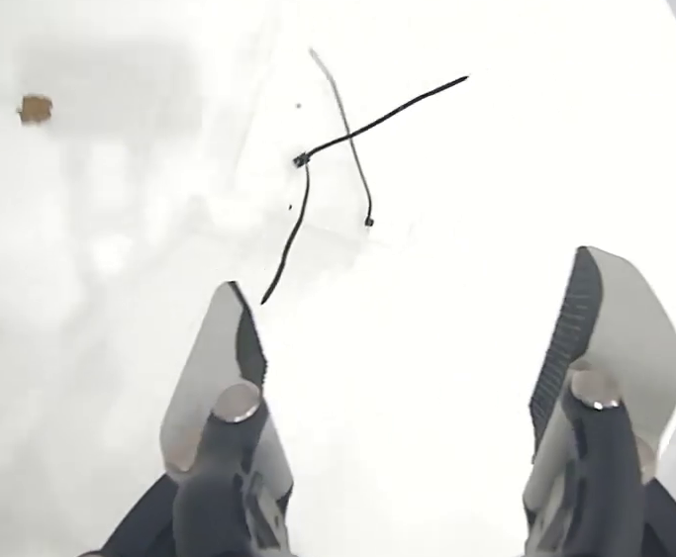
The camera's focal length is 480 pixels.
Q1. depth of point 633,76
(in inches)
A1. roughly 14.0 in

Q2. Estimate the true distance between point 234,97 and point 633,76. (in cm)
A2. roughly 32.3 cm

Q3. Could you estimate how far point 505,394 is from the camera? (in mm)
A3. roughly 353 mm

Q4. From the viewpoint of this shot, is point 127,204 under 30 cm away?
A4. yep

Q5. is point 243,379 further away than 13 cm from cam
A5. nope

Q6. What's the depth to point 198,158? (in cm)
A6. roughly 24.6 cm

